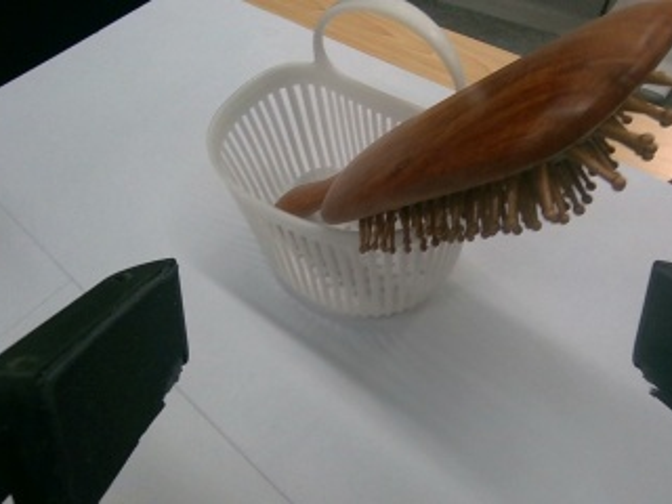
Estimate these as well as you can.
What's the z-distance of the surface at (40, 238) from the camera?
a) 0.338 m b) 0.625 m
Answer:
a) 0.338 m
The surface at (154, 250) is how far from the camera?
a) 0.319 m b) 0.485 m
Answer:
a) 0.319 m
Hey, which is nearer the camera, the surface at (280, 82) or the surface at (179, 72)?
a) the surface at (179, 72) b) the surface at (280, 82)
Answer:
b) the surface at (280, 82)
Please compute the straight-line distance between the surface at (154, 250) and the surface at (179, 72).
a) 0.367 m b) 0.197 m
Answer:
b) 0.197 m
